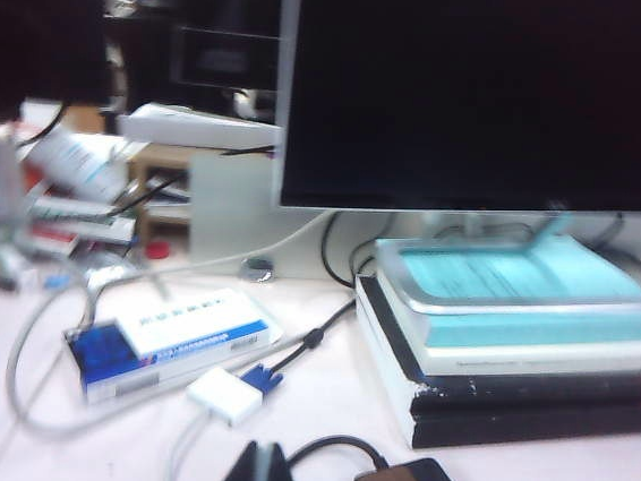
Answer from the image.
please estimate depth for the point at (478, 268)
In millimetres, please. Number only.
545
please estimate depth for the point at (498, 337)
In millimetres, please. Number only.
464
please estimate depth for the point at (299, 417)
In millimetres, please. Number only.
462
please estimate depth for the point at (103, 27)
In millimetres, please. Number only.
623
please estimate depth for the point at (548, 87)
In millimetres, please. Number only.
444
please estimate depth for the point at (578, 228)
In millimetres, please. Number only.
682
